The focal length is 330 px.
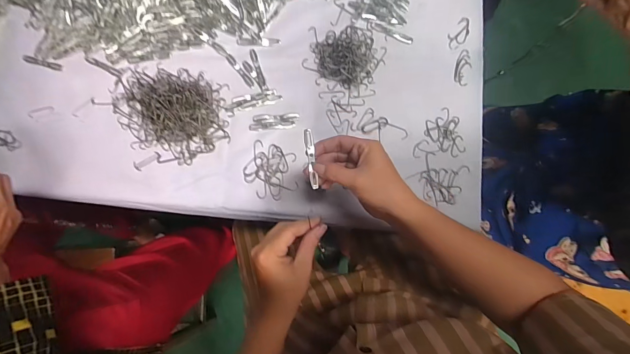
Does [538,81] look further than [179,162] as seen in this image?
Yes

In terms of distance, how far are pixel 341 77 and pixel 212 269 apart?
1.826ft

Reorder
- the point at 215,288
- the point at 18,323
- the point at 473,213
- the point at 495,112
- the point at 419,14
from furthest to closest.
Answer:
the point at 215,288 > the point at 495,112 > the point at 419,14 > the point at 473,213 > the point at 18,323

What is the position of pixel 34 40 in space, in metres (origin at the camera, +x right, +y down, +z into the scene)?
(-0.453, -0.221, 0.539)

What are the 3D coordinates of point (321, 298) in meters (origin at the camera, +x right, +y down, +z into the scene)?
(0.011, 0.197, 0.540)

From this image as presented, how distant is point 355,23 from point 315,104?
0.498ft

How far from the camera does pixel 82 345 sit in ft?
1.655

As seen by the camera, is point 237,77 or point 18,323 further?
point 237,77

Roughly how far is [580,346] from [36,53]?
0.781 m

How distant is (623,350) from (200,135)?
1.691 ft

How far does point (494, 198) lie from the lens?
598mm

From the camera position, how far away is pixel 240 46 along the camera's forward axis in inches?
21.11

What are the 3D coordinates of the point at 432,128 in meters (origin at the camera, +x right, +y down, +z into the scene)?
(0.178, -0.074, 0.504)

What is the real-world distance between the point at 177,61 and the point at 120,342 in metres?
0.466

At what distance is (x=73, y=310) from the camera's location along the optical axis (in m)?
0.534

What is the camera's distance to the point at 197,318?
3.628 ft

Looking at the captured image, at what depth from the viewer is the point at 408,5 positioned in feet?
1.755

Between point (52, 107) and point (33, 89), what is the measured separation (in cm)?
4.2

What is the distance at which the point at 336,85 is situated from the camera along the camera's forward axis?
20.47 inches

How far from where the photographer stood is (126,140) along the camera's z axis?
513mm

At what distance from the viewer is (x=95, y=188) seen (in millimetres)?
500

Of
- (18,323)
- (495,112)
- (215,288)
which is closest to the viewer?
(18,323)

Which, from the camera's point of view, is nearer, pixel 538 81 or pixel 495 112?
pixel 495 112
